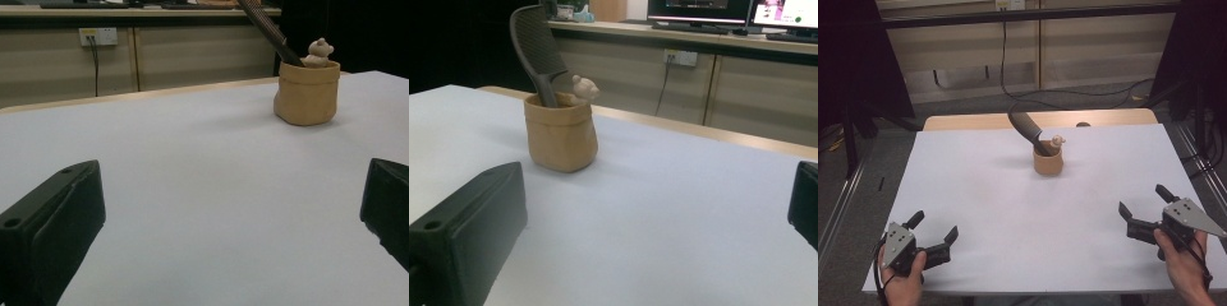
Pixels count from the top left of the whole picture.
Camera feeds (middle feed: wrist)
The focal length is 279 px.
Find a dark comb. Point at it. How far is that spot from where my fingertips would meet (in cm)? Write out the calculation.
Where the fingertips would meet: pixel (654, 168), depth ~ 11.2 cm
Dark comb: pixel (535, 48), depth ~ 35.1 cm
Forward = object depth - fingertip depth = 35.1 - 11.2 = 23.9 cm
Right of the fingertips ~ -13.1 cm
Down from the fingertips ~ -13.8 cm
Straight-line distance = sqrt(forward**2 + right**2 + down**2) = sqrt(23.9**2 + (-13.1)**2 + (-13.8)**2) = 30.5 cm
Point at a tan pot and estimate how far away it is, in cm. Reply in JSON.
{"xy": [560, 133], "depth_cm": 30.4}
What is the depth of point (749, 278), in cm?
20.9
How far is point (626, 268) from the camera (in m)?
0.213
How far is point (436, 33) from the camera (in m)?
1.098
